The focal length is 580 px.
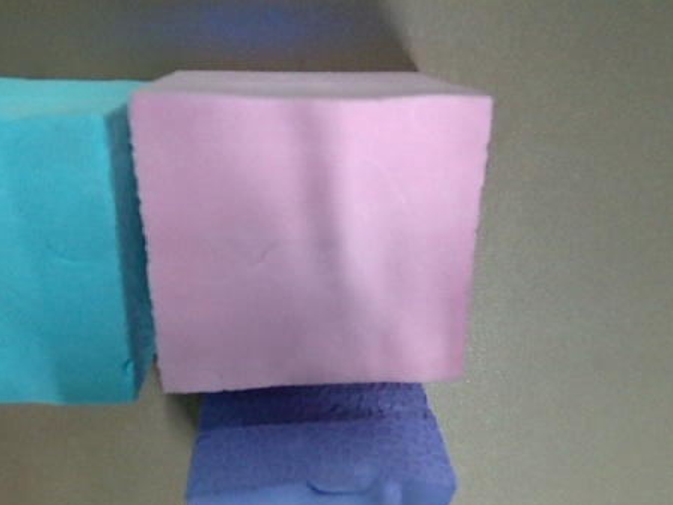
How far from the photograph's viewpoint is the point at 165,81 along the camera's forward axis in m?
0.13

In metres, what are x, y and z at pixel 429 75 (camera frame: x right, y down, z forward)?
(0.025, -0.048, 0.159)

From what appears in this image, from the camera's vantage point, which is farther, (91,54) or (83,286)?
(91,54)

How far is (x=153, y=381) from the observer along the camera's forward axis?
183mm

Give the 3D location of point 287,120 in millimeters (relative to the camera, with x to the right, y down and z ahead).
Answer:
(-8, -22, 100)

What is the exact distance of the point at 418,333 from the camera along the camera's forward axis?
11.6 cm

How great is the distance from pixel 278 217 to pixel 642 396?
0.17 m

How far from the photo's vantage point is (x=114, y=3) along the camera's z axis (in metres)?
0.15

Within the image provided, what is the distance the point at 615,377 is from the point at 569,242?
5.7 cm

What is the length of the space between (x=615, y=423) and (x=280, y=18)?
17.8 centimetres

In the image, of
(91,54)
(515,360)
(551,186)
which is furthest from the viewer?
(515,360)

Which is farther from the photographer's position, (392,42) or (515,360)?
(515,360)

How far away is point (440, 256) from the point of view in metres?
0.11

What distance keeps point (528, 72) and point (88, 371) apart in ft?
0.44

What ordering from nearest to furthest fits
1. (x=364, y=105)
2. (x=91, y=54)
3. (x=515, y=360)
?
(x=364, y=105), (x=91, y=54), (x=515, y=360)

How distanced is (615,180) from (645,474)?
0.402ft

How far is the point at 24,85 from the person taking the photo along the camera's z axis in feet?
0.46

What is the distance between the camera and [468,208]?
0.355ft

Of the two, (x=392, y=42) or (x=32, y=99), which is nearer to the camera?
(x=32, y=99)

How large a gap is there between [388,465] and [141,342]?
5.8 cm

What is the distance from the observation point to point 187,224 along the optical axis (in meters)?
0.10

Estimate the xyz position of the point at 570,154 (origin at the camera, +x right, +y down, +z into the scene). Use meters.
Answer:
(0.069, -0.029, 0.169)

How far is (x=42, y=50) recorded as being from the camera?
150 millimetres
